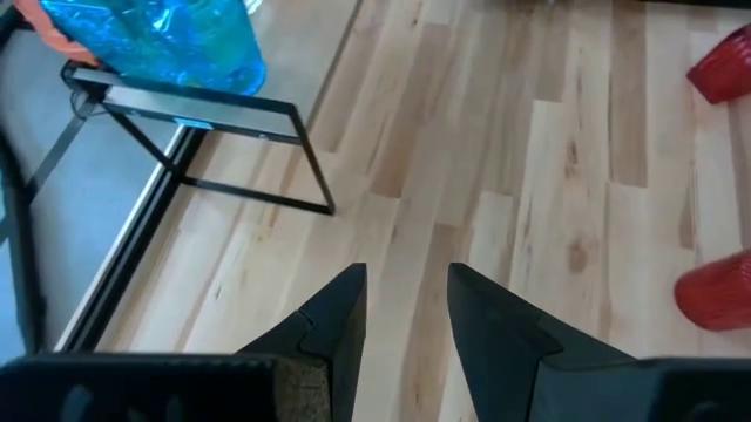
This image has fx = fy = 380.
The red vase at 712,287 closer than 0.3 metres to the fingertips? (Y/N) N
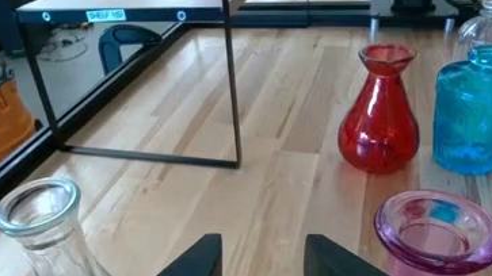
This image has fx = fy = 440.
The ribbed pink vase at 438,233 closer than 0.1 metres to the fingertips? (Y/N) Y
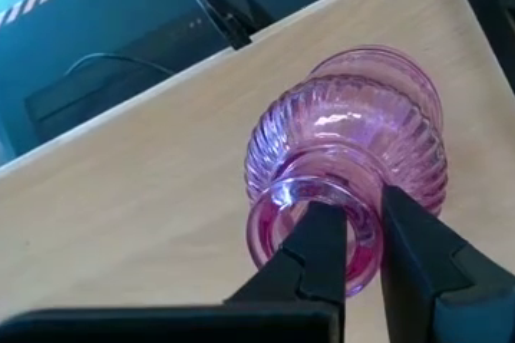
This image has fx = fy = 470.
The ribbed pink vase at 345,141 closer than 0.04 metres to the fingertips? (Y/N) Y
